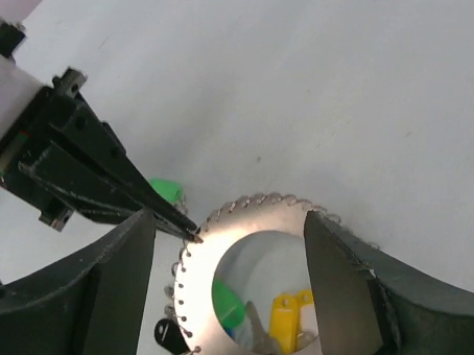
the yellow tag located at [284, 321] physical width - 0.02 meters.
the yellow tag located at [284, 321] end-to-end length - 0.04 meters.
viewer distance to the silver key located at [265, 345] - 0.30 meters.
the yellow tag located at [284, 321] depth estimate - 0.30 meters.
